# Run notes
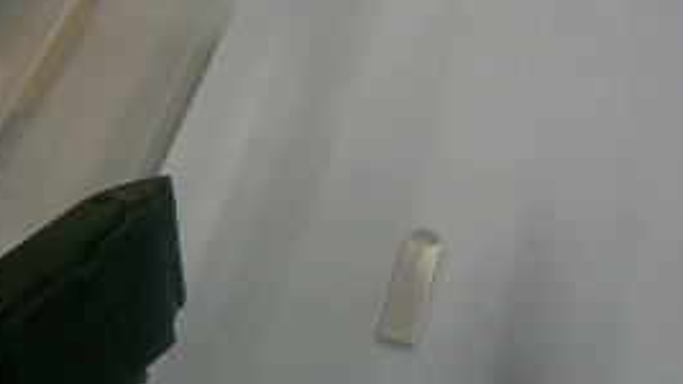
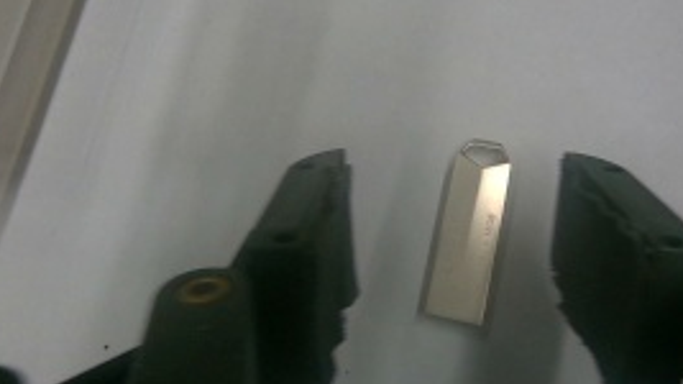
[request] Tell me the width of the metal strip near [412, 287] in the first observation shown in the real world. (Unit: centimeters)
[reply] 1.4 cm
